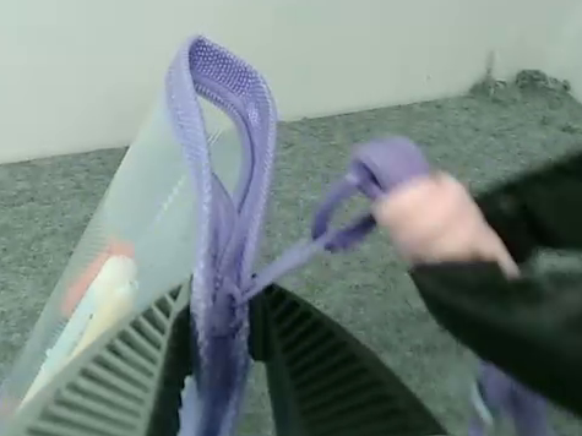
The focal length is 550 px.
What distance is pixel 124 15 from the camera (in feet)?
1.27

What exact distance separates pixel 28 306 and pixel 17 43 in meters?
0.18

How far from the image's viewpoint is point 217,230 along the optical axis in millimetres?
126

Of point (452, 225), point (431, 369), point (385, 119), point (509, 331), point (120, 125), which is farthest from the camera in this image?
point (385, 119)

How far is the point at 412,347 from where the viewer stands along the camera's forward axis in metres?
0.36

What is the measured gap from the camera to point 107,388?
0.292 feet

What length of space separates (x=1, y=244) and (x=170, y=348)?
0.30 meters

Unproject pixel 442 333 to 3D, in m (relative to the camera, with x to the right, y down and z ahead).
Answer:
(0.098, 0.075, 0.370)

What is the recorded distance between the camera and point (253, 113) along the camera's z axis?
0.17m

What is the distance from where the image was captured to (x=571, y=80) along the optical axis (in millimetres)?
645

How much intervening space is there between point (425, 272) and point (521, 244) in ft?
0.09

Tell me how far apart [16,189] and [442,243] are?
1.203 ft

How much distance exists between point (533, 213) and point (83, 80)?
0.37 meters

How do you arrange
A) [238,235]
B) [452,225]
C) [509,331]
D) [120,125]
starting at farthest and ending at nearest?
[120,125]
[238,235]
[452,225]
[509,331]

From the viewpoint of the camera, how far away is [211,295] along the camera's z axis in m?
0.12

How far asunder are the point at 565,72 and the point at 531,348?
2.145ft

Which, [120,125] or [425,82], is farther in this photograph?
[425,82]

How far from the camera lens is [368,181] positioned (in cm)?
11.3

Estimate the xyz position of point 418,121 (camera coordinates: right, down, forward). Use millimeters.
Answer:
(130, -99, 576)

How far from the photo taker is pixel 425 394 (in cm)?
33.3

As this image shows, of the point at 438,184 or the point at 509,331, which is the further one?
the point at 438,184

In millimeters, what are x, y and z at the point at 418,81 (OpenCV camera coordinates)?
(133, -143, 588)

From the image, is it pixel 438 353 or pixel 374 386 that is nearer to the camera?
pixel 374 386
